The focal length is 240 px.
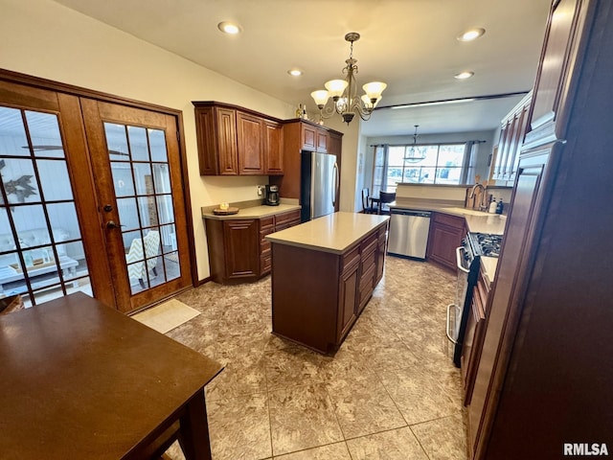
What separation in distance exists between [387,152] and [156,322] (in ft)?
27.3

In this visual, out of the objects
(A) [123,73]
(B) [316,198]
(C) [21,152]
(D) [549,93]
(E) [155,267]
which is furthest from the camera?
(B) [316,198]

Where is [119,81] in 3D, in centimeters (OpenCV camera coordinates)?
(-167, -132, 217)

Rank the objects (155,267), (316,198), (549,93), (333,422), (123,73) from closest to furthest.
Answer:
(549,93) → (333,422) → (123,73) → (155,267) → (316,198)

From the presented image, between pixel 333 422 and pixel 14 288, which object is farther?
pixel 14 288

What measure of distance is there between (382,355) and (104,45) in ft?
11.3

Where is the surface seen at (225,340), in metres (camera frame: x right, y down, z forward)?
(-0.71, 0.96, 2.13)

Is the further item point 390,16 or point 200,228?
point 200,228

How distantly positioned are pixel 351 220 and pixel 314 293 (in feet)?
3.54

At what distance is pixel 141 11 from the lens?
1.87m

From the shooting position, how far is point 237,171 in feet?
10.3

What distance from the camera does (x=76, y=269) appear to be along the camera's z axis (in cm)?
209

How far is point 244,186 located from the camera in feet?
11.9

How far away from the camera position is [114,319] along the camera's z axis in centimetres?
102

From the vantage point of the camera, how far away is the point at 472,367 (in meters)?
1.37

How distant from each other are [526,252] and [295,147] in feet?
11.0

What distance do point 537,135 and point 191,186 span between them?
9.74 ft

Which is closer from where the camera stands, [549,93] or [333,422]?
[549,93]

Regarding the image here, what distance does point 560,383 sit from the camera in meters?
0.81

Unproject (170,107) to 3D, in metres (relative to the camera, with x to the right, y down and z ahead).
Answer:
(-1.44, -1.28, 2.57)

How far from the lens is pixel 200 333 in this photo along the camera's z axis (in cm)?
222

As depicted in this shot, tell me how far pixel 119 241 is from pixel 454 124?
24.0 ft

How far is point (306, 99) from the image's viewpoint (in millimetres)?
4094
